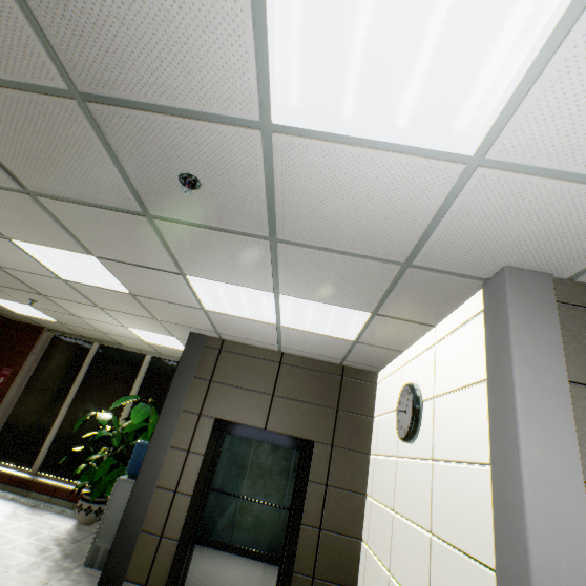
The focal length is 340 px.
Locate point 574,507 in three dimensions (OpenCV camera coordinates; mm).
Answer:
(1349, 1022, 1663)

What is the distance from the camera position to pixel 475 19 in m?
1.05

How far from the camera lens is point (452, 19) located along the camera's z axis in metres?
1.06

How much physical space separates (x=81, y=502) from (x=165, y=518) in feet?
9.12

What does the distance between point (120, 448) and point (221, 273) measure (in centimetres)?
545

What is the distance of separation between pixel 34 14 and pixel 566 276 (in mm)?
3147

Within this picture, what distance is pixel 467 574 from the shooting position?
208 cm

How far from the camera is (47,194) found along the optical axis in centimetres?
265

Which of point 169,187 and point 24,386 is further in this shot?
point 24,386

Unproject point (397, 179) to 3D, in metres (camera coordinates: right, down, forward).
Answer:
(0.55, -0.60, 1.73)

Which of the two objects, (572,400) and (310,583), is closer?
(572,400)

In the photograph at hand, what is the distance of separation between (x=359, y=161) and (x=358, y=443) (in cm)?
443

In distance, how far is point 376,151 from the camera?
1601 mm

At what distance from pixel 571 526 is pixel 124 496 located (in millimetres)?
5337

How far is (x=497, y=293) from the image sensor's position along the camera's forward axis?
88.0 inches

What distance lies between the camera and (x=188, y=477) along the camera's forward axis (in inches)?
189

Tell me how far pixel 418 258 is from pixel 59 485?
8.34m

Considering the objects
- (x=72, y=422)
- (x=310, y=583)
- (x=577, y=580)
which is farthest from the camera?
(x=72, y=422)

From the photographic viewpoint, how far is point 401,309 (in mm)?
3137

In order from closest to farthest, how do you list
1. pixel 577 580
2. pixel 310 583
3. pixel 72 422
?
pixel 577 580 → pixel 310 583 → pixel 72 422

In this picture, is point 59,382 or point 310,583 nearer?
point 310,583

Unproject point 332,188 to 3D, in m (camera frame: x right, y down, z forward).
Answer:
(0.23, -0.60, 1.89)

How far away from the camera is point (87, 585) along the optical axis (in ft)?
13.9
